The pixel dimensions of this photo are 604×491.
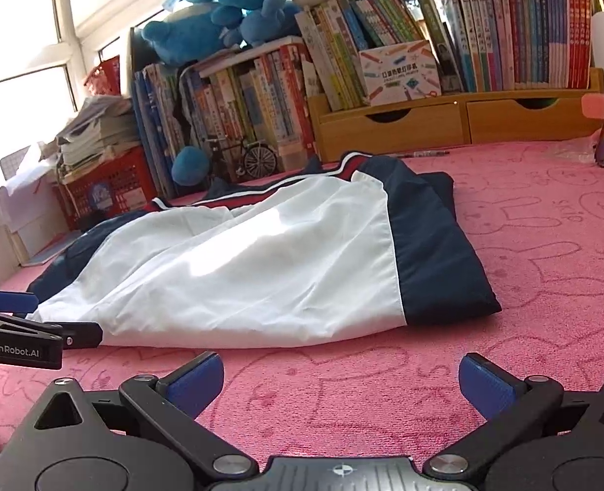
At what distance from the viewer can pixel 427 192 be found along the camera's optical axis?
0.279 meters

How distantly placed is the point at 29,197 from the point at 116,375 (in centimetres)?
82.6

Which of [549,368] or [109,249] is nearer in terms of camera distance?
[549,368]

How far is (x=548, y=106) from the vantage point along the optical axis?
0.447 m

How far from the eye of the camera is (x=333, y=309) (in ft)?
0.707

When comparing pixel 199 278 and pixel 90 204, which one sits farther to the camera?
pixel 90 204

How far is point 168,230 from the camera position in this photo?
403 millimetres

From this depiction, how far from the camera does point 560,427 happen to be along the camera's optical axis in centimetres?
6.5

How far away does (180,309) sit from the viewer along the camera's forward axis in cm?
24.3

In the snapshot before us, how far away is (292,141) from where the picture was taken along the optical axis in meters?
0.627

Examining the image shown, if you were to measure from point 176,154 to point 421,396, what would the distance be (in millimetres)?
685

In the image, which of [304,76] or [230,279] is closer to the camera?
[230,279]

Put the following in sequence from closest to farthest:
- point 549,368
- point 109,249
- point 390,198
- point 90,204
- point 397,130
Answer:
1. point 549,368
2. point 390,198
3. point 109,249
4. point 397,130
5. point 90,204

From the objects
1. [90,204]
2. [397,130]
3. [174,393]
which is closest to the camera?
[174,393]

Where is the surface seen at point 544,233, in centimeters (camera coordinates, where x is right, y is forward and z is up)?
(19.1, 24.9, 1.3)

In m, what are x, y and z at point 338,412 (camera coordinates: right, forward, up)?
(0.016, 0.160, -0.077)

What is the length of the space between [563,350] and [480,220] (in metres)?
0.173

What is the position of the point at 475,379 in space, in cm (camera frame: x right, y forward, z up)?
(5.5, 10.4, -4.3)

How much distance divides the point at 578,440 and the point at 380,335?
155mm

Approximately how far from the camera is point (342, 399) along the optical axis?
166mm

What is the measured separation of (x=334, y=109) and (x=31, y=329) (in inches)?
23.68

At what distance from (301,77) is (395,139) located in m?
0.193

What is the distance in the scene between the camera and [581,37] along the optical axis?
396mm
